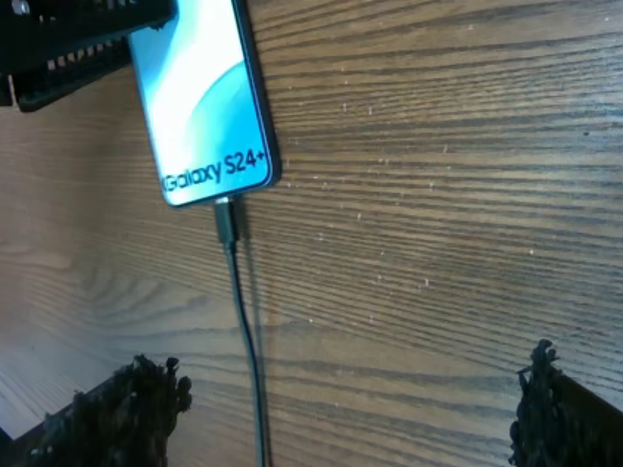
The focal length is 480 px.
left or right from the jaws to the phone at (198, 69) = left
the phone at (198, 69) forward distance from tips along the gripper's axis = 0.168 m
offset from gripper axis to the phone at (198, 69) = 0.076 m to the left; 0.038 m up
